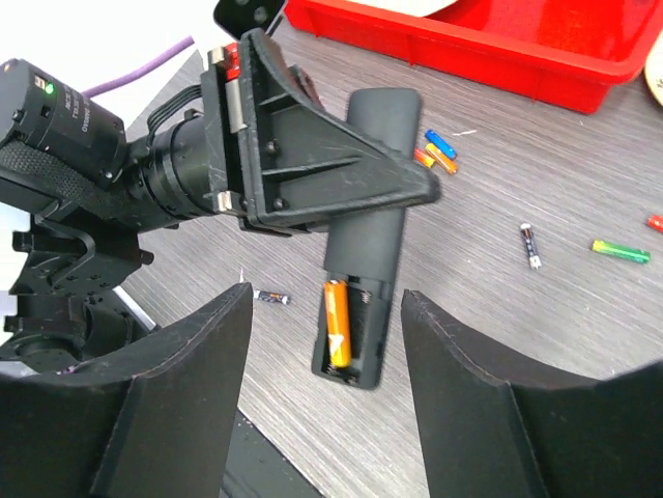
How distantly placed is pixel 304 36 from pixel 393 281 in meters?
0.47

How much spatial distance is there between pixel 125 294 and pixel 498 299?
0.42 meters

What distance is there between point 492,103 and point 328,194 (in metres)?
0.33

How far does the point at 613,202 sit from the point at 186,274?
0.45 meters

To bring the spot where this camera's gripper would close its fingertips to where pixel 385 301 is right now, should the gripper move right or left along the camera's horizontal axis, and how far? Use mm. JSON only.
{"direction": "right", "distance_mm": 28}

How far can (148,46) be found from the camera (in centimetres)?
60.1

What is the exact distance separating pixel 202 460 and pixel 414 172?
0.14 m

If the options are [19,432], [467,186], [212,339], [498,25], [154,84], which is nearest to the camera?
[19,432]

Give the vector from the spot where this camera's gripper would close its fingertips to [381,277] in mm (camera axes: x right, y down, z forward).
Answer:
(26, -4, 45)

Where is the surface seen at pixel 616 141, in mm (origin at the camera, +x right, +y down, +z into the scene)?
(275, -104, 389)

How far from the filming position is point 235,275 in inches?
17.87

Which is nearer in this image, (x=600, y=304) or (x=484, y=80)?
(x=600, y=304)

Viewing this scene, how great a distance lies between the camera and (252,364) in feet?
1.36

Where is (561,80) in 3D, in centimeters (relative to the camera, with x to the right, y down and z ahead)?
(21.4, -15.7, 37.5)

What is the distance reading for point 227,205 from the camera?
0.621 ft

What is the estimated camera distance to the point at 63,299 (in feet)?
1.16

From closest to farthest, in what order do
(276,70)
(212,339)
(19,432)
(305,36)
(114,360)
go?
(19,432) < (114,360) < (212,339) < (276,70) < (305,36)

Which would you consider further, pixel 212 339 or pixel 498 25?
pixel 498 25

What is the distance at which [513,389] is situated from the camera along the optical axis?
59 mm

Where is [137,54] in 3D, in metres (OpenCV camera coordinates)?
(-0.291, -0.288, 0.596)

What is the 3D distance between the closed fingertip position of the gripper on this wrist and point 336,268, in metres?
0.06

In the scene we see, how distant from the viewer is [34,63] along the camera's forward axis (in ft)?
1.68

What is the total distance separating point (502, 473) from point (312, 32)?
1.913ft

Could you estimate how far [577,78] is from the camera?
14.28 inches

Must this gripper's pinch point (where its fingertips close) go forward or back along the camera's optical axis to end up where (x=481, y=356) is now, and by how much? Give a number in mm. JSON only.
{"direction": "back", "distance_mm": 65}

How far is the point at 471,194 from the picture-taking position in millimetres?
411

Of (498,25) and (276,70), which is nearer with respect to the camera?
(276,70)
